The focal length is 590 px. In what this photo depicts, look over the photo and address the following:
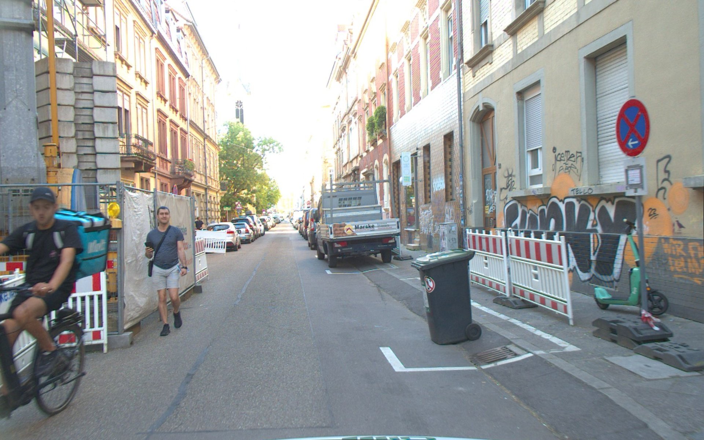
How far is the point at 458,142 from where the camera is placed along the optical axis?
17294 millimetres

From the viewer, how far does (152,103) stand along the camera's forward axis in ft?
104

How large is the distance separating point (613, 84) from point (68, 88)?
965 cm

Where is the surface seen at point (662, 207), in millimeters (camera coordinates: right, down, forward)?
(4097, -113, 7975)

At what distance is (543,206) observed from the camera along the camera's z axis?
11.7 meters

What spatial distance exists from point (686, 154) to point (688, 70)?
0.98 metres

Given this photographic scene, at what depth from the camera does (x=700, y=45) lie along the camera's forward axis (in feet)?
23.5

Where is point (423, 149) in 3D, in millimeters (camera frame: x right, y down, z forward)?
(2399, -2349, 21717)

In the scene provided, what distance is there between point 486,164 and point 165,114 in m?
23.6

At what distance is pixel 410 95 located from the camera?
24.6 m

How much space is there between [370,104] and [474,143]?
19223 millimetres

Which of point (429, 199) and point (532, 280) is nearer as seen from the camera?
point (532, 280)

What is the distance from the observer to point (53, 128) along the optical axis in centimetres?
1097

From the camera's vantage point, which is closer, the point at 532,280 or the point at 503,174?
the point at 532,280

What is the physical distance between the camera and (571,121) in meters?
10.4

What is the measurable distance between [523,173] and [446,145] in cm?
623

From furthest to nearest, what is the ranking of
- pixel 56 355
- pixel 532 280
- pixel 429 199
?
pixel 429 199
pixel 532 280
pixel 56 355

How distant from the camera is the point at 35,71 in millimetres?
9025

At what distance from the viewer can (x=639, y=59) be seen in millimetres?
8377

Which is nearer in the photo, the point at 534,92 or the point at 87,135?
the point at 87,135

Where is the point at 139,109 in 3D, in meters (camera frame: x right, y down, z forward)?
(-10.58, -4.91, 28.63)

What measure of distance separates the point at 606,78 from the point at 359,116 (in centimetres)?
3013

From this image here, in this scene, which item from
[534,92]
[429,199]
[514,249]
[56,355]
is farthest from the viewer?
[429,199]
